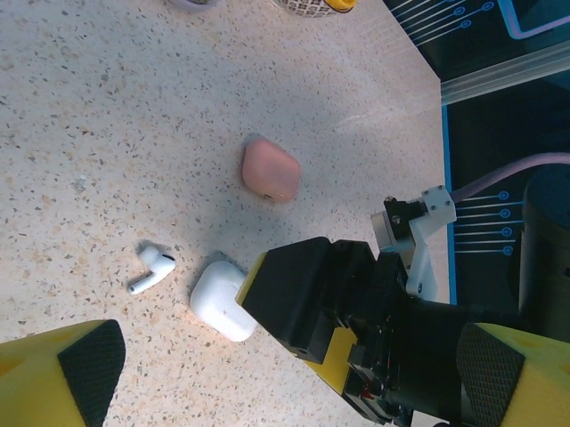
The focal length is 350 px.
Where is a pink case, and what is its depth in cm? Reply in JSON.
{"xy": [270, 169], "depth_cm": 28.9}
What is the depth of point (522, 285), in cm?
13.1
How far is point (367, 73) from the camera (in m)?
0.490
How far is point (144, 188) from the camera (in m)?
0.227
